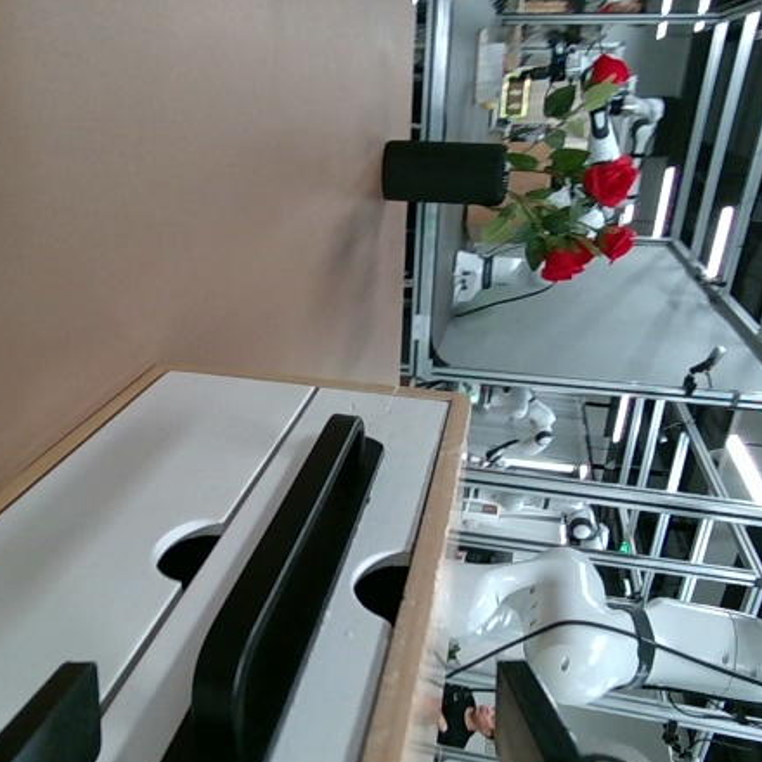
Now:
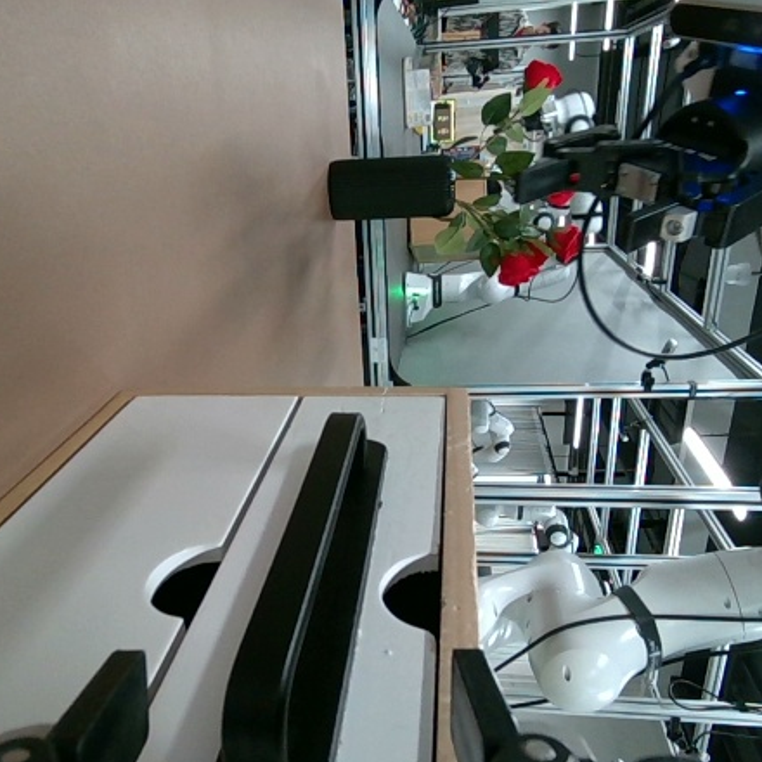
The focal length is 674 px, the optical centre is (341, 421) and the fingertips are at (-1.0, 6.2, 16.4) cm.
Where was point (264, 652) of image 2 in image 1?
[237, 623]
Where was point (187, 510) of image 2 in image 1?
[199, 485]
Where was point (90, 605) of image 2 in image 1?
[103, 565]
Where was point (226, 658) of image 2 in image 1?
[207, 622]
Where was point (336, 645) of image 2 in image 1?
[305, 622]
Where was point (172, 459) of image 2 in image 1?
[192, 436]
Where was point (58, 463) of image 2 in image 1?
[91, 429]
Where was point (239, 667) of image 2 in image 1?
[214, 633]
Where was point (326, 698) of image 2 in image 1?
[287, 666]
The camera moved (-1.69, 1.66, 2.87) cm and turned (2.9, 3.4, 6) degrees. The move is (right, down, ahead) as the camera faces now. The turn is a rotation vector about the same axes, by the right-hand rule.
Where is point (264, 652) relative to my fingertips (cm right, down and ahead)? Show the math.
Same point in image 1: (237, 623)
Lens distortion: small
With the camera's turn undone = (237, 623) rotated by (-2.9, -3.4, -6) degrees = (218, 675)
Shift in x = 218 - 264 = -46 px
Pixels from centre = 218 - 341 = -123 px
Depth = (focal length · move right - pixels from centre · move ahead) / shift = (674 · (-1.69) - (-123) · 2.87) / (-46) = (-1139.06 - (-353.01)) / (-46) = -786.05 / (-46) = 17.1 cm
Right of the camera = (x - centre x) · depth / focal length = (264 - 341) · 17.1 / 674 = -2.0 cm
Down from the camera = (y - centre y) · depth / focal length = (652 - 421) · 17.1 / 674 = 5.9 cm
From the fingertips = (right, down, depth) - fingertips = (-2.0, 5.9, 17.1) - (-1.0, 6.2, 16.4) = (-1.0, -0.3, 0.7) cm
If I closed now, would that point be between the fingertips? maybe
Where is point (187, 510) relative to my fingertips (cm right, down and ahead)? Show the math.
Same point in image 1: (199, 485)
Lens distortion: small
With the camera's turn undone = (199, 485) rotated by (-2.9, -3.4, -6) degrees = (165, 538)
Shift in y = 538 - 510 = 28 px
Pixels from centre = 538 - 421 = 117 px
Depth = (focal length · move down - pixels from centre · move ahead) / shift = (674 · 1.66 - 117 · 2.87) / 28 = (1118.84 - 335.79) / 28 = 783.05 / 28 = 28.0 cm
Right of the camera = (x - centre x) · depth / focal length = (187 - 341) · 28.0 / 674 = -6.4 cm
Down from the camera = (y - centre y) · depth / focal length = (510 - 421) · 28.0 / 674 = 3.7 cm
From the fingertips = (right, down, depth) - fingertips = (-6.4, 3.7, 28.0) - (-1.0, 6.2, 16.4) = (-5.4, -2.5, 11.6) cm
If I closed now, would that point be between the fingertips? no
